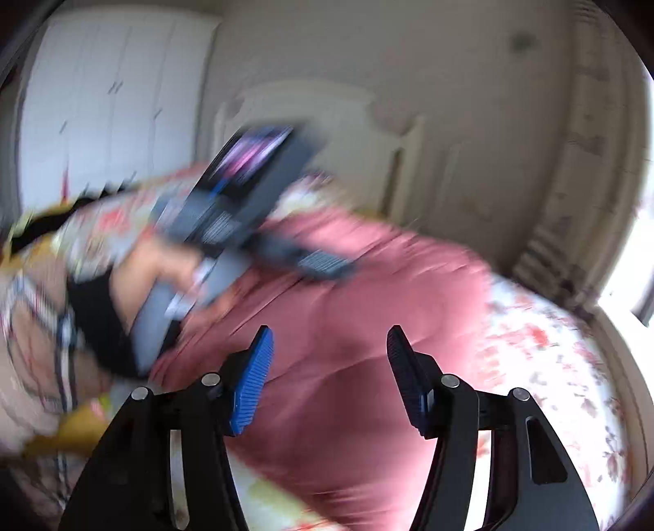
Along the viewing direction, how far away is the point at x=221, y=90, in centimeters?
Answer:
150.7 cm
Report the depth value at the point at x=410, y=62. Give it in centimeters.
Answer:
90.9 cm
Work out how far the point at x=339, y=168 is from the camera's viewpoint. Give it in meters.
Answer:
1.285 m
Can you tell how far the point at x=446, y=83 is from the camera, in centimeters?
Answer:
87.5 cm
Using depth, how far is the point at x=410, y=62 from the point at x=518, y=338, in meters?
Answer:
1.308 m
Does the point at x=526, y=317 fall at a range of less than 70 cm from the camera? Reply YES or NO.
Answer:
YES
